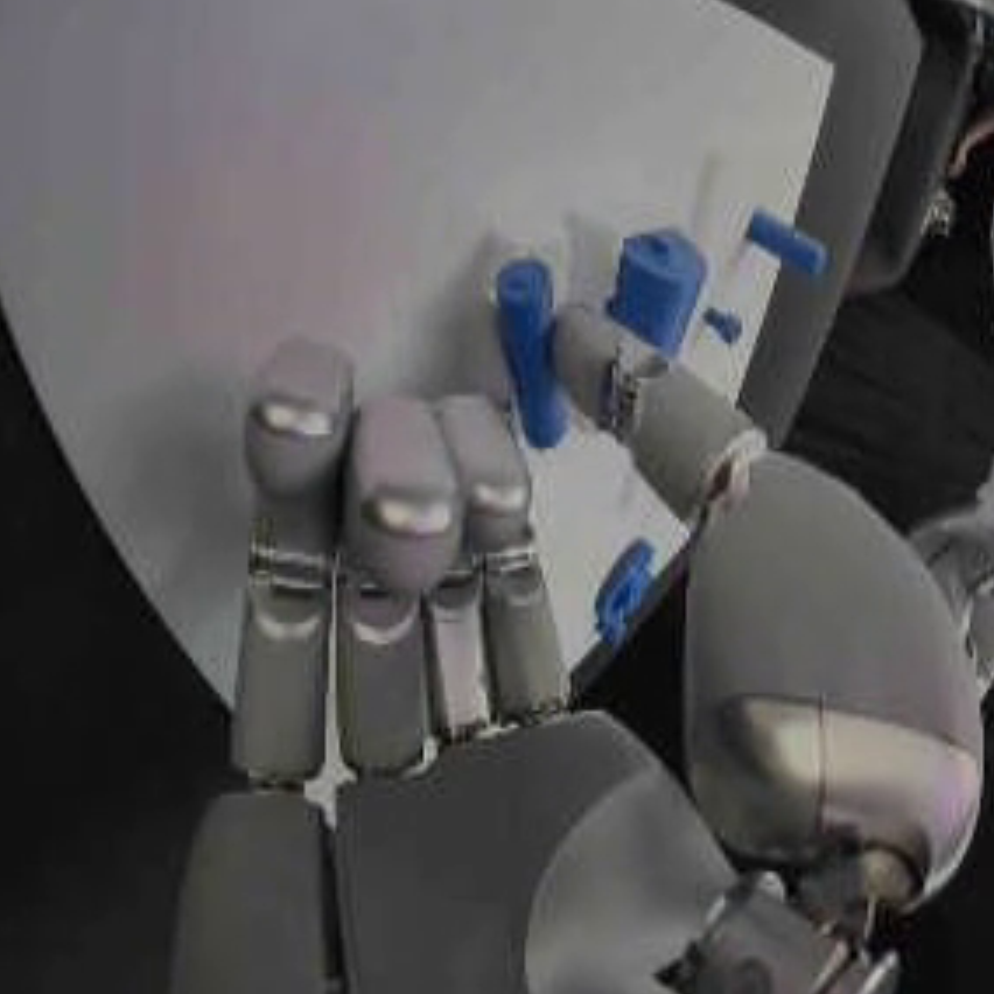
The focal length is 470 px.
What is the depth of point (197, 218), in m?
0.07
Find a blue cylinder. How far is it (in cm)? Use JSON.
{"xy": [523, 288], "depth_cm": 12.2}
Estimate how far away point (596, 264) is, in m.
0.17
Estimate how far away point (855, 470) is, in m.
1.39
